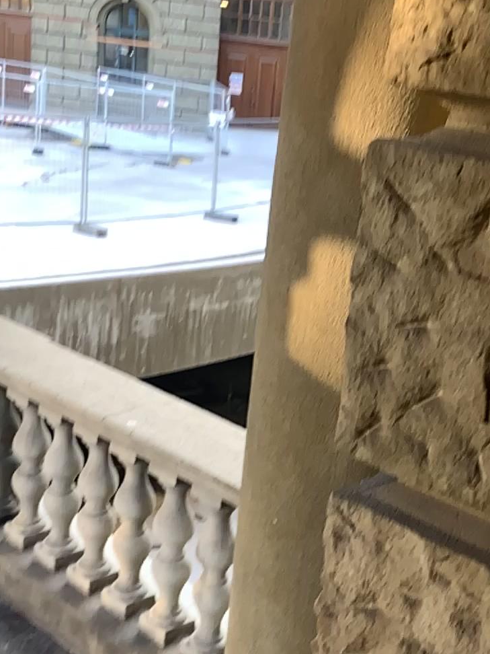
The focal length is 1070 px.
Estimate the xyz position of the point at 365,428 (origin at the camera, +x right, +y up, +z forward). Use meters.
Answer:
(0.17, -0.14, 1.47)

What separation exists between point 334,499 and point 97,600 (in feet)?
9.07

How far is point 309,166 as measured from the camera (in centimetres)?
198

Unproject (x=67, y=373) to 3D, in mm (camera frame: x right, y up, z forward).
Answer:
(-675, -178, 4178)

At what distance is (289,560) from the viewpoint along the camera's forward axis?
218 cm

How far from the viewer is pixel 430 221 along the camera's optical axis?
134 centimetres

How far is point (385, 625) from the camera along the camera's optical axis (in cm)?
149

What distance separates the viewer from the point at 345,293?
6.04ft

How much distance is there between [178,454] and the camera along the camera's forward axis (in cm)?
357

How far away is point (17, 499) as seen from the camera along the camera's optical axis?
4.43 m

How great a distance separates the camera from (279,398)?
2.12 m

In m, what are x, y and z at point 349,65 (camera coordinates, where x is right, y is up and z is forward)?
(0.19, 0.46, 1.89)

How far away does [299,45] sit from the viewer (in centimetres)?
197
